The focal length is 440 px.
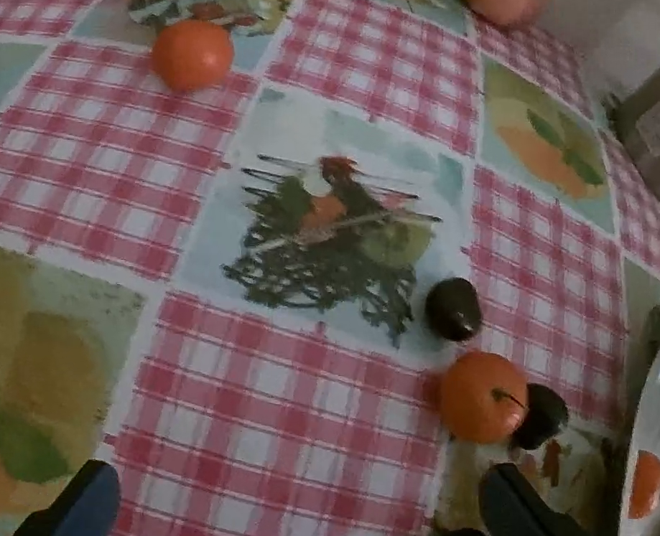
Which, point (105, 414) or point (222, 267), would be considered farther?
point (222, 267)

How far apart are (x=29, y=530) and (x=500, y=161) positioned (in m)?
0.265

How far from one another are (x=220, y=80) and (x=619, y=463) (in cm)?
29.2

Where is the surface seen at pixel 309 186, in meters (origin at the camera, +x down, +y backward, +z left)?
(-0.037, -0.195, 0.009)

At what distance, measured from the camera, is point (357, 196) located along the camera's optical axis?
0.200 m

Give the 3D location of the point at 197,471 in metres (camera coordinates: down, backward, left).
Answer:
(0.070, -0.136, 0.046)

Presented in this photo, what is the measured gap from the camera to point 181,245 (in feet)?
0.549

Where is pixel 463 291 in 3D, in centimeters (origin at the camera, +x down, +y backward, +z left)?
(0.9, -17.5, -5.5)

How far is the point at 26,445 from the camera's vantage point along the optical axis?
0.393 feet

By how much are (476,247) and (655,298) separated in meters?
0.162

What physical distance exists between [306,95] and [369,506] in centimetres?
19.3

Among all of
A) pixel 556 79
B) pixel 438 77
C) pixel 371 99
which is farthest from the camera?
pixel 556 79

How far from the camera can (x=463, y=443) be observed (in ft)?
0.550

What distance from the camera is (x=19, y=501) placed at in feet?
0.362

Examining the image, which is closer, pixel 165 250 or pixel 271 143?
pixel 165 250

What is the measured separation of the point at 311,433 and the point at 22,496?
4.37 inches

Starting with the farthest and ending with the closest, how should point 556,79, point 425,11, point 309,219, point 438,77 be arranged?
point 556,79, point 425,11, point 438,77, point 309,219

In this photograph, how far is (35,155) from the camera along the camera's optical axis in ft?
0.540

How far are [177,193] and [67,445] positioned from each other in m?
0.109

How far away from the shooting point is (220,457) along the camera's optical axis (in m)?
0.140

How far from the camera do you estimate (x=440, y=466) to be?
161mm

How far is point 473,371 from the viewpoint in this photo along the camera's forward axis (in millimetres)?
155

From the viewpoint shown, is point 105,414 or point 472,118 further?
point 472,118
